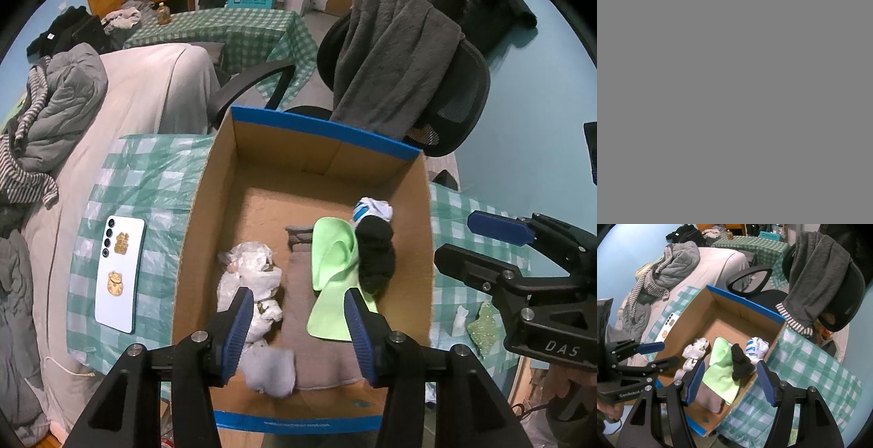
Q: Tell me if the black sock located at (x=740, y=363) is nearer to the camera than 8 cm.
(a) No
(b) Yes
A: (a)
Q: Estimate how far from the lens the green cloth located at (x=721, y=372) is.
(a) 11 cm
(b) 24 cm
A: (b)
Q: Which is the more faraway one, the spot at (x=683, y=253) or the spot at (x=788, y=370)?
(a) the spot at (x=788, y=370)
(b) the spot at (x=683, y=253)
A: (b)
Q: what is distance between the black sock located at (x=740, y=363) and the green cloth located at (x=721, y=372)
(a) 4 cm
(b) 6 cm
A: (b)
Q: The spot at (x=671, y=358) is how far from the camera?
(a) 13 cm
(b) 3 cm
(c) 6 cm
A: (a)
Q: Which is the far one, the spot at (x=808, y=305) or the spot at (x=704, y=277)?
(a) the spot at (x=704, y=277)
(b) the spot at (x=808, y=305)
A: (a)
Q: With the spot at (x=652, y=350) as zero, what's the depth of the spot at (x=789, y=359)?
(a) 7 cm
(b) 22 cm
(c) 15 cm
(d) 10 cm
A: (d)
